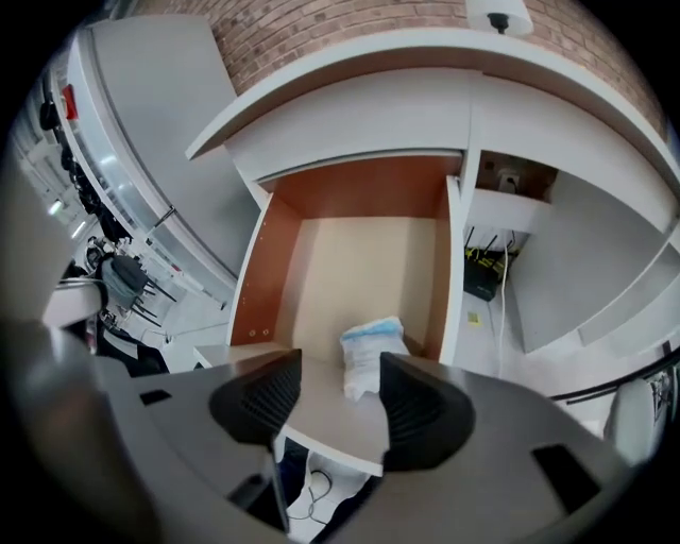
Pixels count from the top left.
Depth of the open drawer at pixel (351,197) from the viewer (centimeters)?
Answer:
24.0 centimeters
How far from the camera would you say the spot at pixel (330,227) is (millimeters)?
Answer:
312 millimeters
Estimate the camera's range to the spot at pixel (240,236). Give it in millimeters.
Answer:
584 millimeters
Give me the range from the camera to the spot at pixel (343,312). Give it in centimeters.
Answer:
26.4 centimeters
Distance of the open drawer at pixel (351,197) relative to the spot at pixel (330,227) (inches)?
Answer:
3.4 inches
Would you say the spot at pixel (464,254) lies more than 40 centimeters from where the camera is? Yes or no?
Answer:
yes
